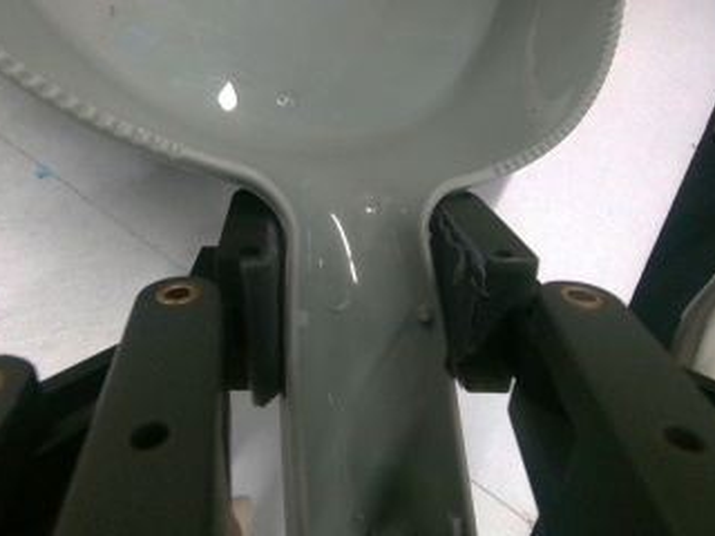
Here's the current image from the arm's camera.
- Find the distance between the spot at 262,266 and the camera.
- Estimated at 7.8 cm.
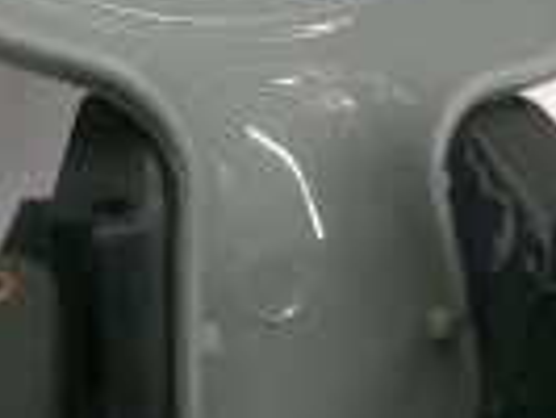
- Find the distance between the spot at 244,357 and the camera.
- Estimated at 9.0 cm.
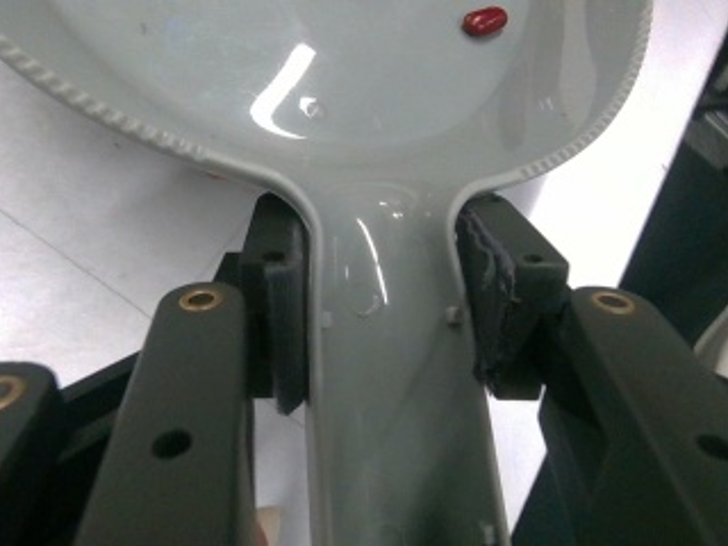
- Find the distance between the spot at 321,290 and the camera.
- Estimated at 8.9 cm.
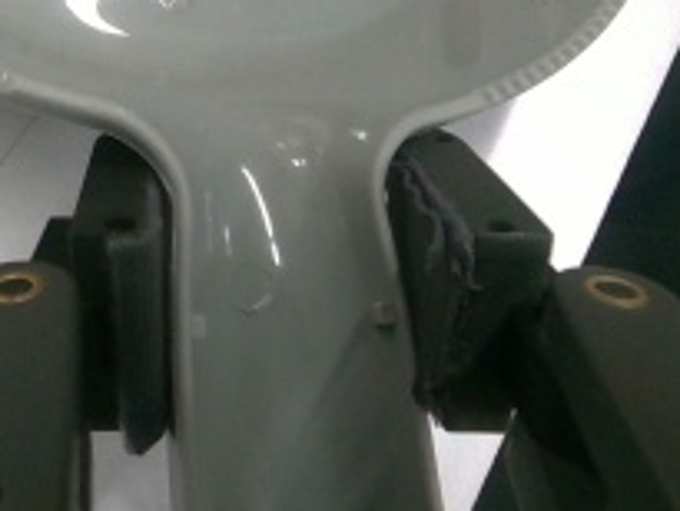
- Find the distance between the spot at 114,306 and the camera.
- Estimated at 7.8 cm.
